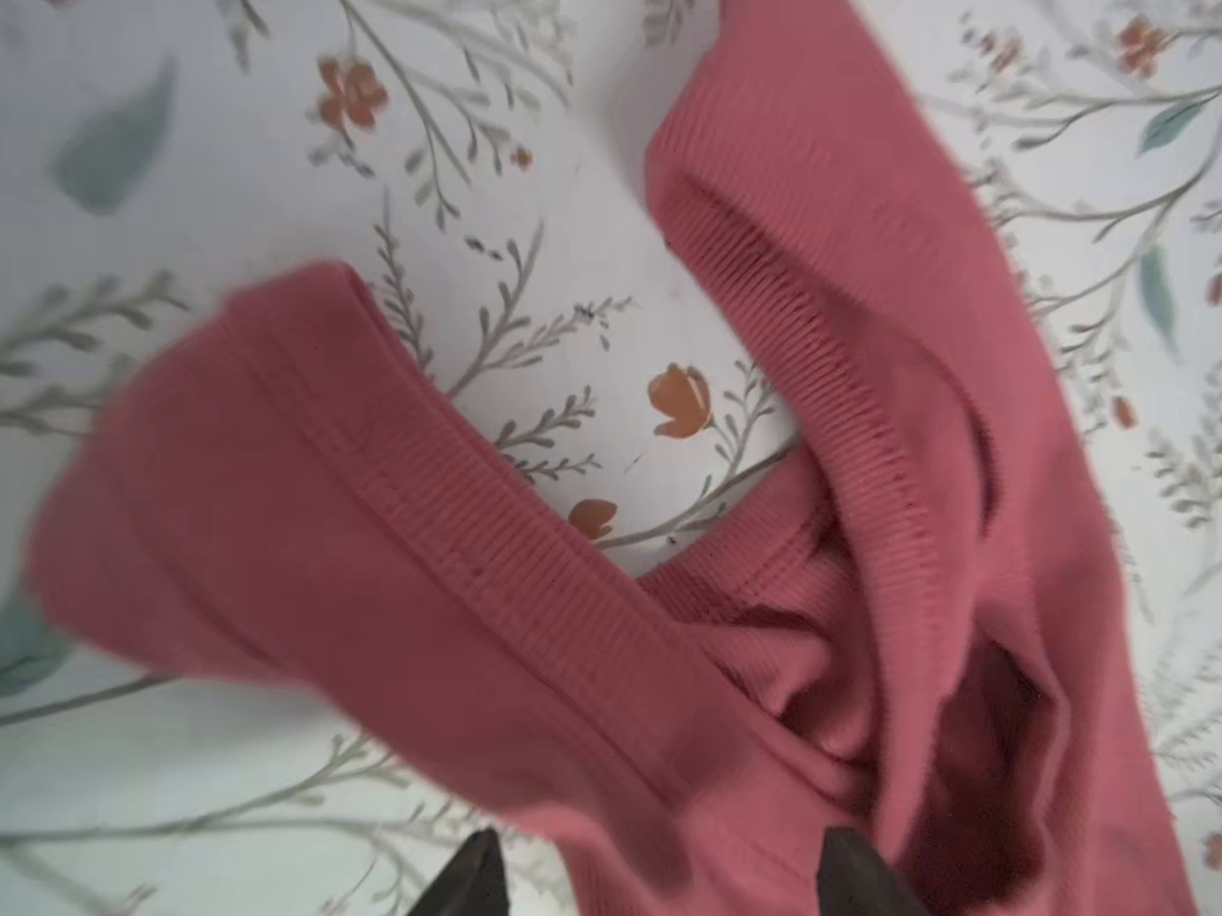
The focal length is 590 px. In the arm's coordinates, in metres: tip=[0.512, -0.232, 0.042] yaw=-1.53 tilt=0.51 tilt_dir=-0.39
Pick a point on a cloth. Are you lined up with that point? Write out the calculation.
Cloth: at (330, 513)
Spot straight below the gripper: (628, 766)
Error right in the image ≈ -0.056 m
Error up in the image ≈ 0.053 m
Image right, in the arm's axes = (cos(yaw), sin(yaw)) = (cos(-1.53), sin(-1.53)) = (0.041, -0.999)
Image up, in the arm's axes = (-sin(yaw), cos(yaw)) = (0.999, 0.041)
Move = error right × image right + error up × image up = -0.056 × (0.041, -0.999) + 0.053 × (0.999, 0.041) = (0.051, 0.058) m
Goal = tip + move = (0.512, -0.232) + (0.051, 0.058) = (0.563, -0.174) m
Distance to move = √(0.051² + 0.058²) = 0.077 m
Lined up (within 0.02 m)? 0.077 ≥ 0.02, so no
